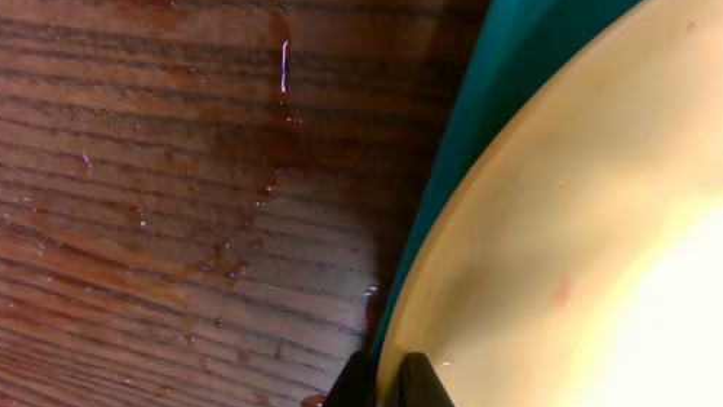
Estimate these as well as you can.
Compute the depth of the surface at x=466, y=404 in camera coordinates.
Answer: That's 11.0 centimeters.
